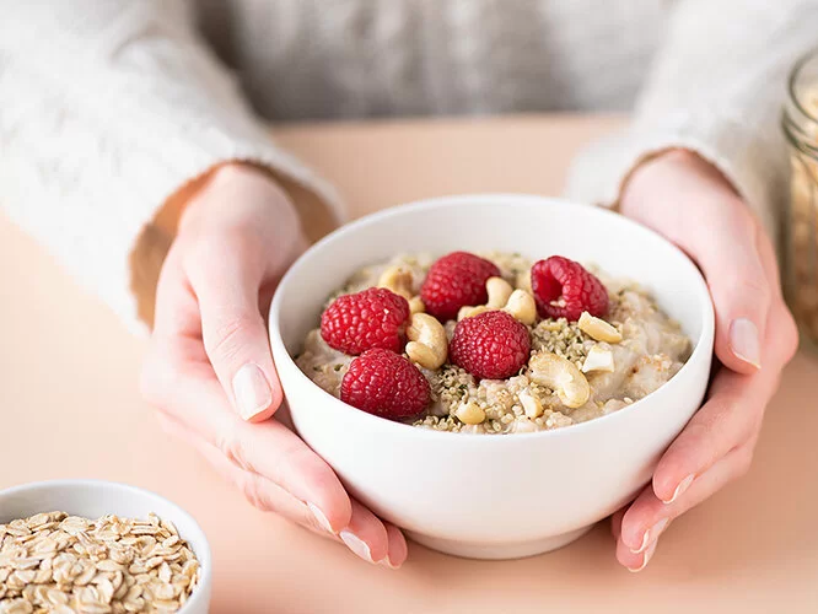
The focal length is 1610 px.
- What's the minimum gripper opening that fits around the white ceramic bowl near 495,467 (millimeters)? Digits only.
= 118
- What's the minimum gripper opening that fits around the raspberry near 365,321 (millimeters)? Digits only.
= 17
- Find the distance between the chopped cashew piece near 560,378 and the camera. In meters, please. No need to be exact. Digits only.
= 0.45
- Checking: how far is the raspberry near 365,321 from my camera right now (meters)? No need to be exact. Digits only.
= 0.47
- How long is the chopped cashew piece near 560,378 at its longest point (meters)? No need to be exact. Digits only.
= 0.02
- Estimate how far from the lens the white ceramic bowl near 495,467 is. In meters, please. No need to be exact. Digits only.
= 0.43
